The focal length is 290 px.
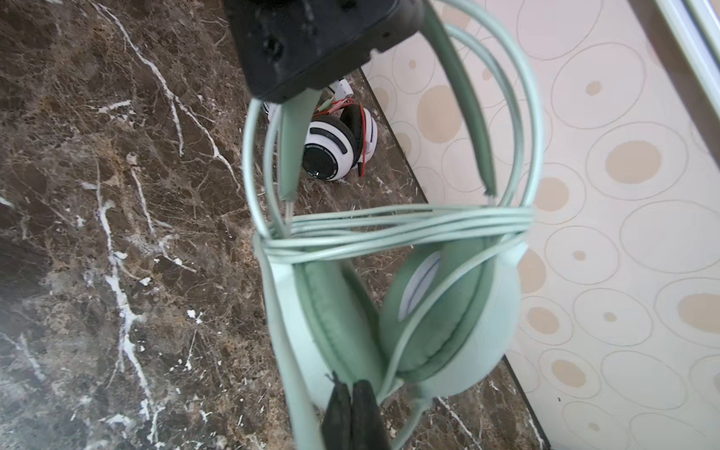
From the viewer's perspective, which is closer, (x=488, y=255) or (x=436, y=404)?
(x=488, y=255)

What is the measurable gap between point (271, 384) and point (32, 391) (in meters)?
0.230

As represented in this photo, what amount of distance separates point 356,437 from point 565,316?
63.3 cm

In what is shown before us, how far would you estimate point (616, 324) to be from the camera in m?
0.494

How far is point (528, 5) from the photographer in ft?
1.448

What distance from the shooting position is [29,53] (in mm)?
337

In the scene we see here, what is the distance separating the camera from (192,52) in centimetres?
44.9

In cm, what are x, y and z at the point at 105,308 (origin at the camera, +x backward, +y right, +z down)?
(-30.5, -28.2, 8.7)

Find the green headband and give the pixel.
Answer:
(462, 97)

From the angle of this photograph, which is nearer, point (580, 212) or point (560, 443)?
point (580, 212)

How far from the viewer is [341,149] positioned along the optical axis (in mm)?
437

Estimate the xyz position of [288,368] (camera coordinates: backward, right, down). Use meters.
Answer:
(-0.087, -0.022, 0.042)

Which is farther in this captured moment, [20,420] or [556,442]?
[556,442]

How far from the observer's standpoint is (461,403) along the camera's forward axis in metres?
0.531

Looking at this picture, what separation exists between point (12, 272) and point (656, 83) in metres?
0.761

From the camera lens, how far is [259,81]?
0.354 feet

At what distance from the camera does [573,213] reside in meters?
0.488

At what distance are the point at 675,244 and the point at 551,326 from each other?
0.241m
